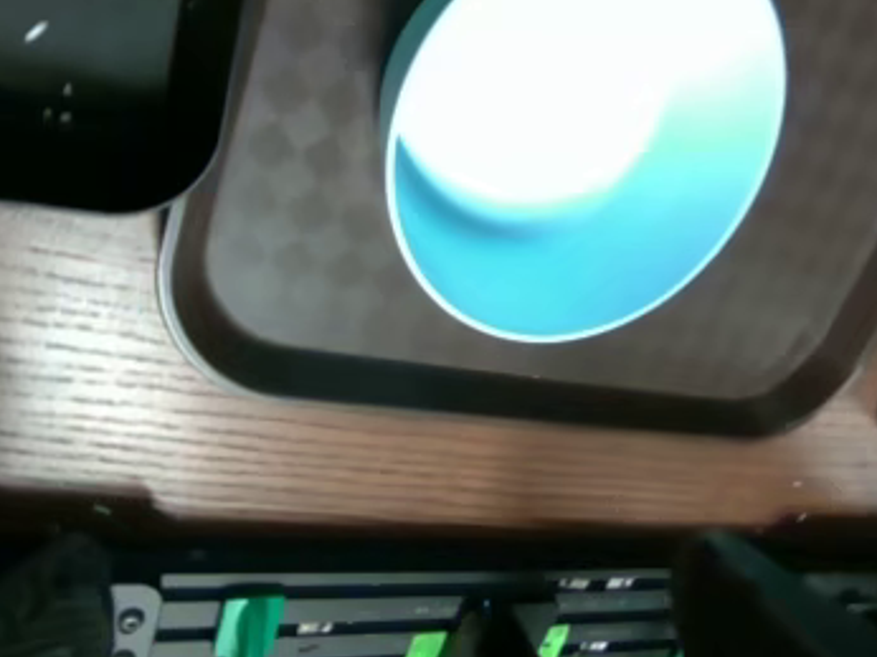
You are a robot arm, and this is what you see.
Need to know: does aligning with the light blue bowl at (558,275) require a leftward move of the jaws?
Options: Yes | No
Answer:
No
Ignoring left-right and up-down, how far ahead of the fingers along the gripper's axis is the light blue bowl at (558,275)?
Options: 21 inches | 7 inches | 12 inches
Answer:
7 inches
